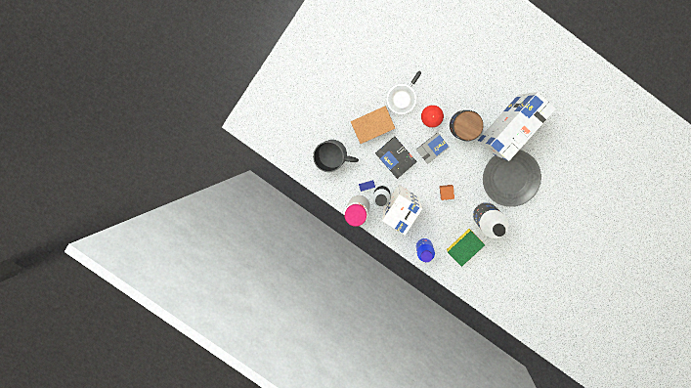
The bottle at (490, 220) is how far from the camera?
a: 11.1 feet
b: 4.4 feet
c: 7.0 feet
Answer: b: 4.4 feet
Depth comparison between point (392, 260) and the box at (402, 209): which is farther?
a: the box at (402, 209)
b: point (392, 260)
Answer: b: point (392, 260)
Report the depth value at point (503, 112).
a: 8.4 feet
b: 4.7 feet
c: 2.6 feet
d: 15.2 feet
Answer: b: 4.7 feet
